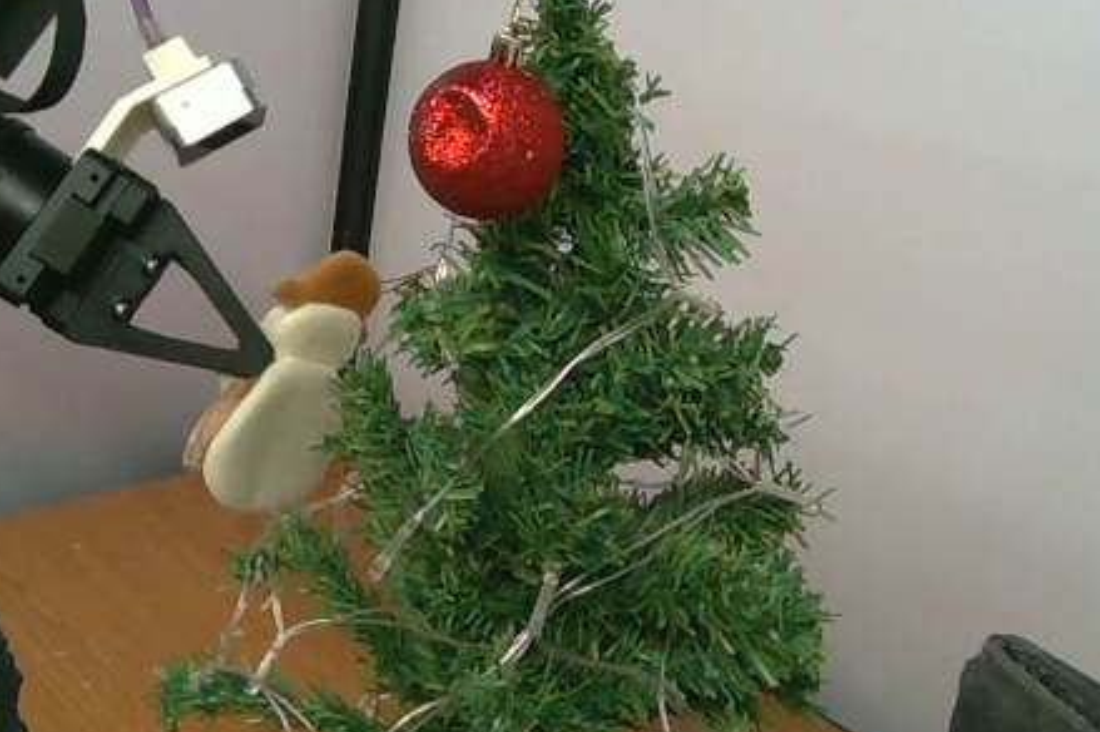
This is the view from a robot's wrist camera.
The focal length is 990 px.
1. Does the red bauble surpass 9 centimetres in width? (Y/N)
N
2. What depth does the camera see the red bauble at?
roughly 28.9 centimetres
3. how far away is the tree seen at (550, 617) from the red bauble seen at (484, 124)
roughly 17.0 centimetres
